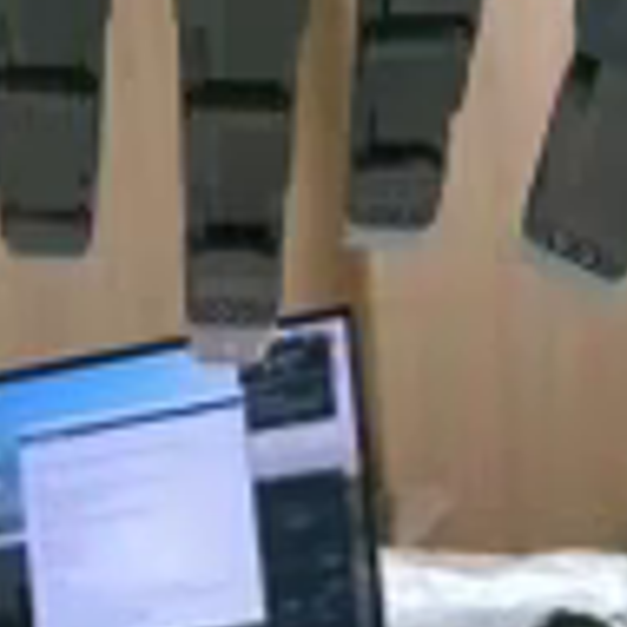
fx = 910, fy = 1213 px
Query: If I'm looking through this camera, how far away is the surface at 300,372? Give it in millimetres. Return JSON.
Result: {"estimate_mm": 1059}
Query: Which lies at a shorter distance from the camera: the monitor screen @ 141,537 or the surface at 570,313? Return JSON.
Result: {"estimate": "monitor screen @ 141,537"}
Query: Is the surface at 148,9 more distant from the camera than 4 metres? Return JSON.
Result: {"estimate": false}
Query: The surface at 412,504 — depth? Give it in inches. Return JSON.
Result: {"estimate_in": 85.7}
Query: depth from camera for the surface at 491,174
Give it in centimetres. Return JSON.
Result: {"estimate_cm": 268.0}
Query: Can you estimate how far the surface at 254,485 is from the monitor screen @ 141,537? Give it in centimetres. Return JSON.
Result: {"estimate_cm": 14.0}
